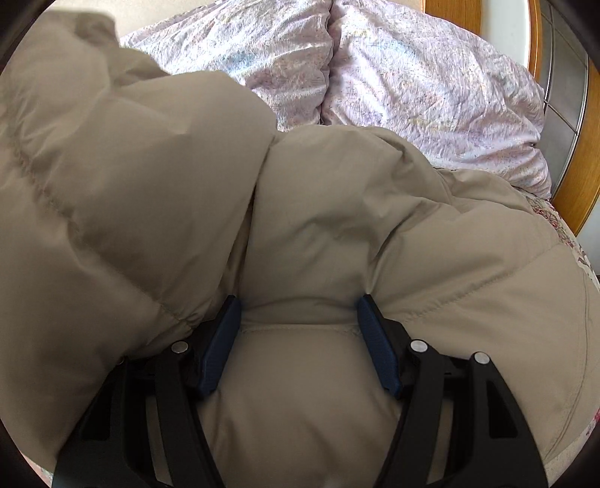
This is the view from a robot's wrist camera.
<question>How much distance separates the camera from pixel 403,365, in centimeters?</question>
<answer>~6.7 cm</answer>
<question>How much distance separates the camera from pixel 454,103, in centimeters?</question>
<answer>~26.0 cm</answer>
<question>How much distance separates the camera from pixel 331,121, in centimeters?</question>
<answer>~33.3 cm</answer>
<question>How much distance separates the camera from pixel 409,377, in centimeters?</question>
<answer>~6.2 cm</answer>
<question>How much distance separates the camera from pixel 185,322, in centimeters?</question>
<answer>~8.4 cm</answer>
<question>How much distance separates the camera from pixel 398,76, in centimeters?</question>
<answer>~27.1 cm</answer>
